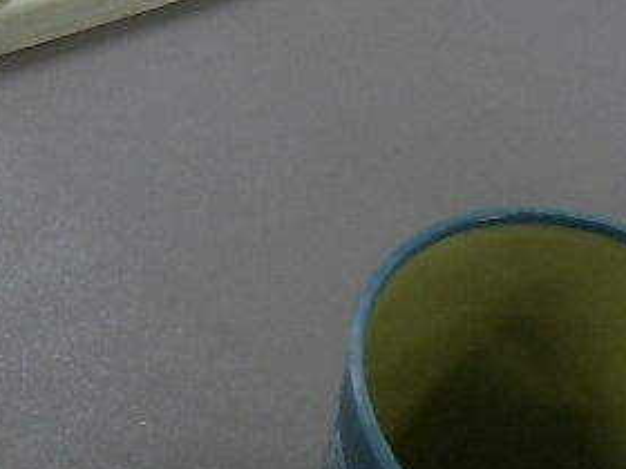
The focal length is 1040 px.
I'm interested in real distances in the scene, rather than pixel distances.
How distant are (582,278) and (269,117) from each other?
181 millimetres

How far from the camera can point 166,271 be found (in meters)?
0.305

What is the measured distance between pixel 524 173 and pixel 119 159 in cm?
13.7

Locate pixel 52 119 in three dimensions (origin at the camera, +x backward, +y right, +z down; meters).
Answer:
(-0.343, -0.082, -0.036)

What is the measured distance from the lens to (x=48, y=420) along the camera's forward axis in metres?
0.264

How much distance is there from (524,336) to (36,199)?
0.165 metres

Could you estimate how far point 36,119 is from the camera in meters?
0.342

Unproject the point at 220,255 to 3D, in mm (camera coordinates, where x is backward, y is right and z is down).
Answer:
(-312, -27, 6)

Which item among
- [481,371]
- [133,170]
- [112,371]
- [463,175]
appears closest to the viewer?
[481,371]

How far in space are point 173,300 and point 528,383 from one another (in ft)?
0.378

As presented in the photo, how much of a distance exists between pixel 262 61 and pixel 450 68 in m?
0.073

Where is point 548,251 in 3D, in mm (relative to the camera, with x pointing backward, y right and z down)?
(-199, 46, 3)

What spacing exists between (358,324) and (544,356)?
0.062 m

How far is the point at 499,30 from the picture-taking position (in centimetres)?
42.9

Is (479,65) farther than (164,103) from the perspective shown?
Yes

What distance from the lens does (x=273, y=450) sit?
0.874ft

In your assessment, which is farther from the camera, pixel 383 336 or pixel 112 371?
pixel 112 371

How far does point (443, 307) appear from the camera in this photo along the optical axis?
7.95 inches

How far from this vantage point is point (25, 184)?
32.1cm

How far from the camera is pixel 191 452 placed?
26.3 cm

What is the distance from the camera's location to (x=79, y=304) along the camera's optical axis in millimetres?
291

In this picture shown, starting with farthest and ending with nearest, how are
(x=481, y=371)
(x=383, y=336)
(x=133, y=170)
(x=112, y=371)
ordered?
(x=133, y=170) > (x=112, y=371) > (x=481, y=371) > (x=383, y=336)

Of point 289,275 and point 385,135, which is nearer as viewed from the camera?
point 289,275
